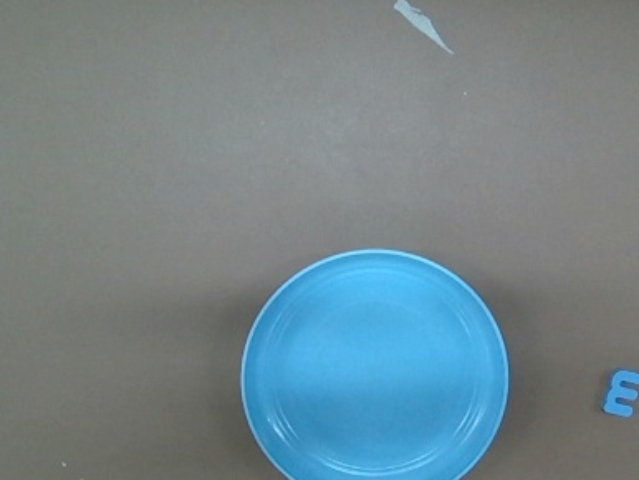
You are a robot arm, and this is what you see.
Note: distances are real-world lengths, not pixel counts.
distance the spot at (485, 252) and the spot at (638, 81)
17.0 cm
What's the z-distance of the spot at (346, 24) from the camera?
47.6 cm
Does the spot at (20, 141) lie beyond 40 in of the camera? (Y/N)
N
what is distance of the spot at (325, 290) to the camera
47.9 cm
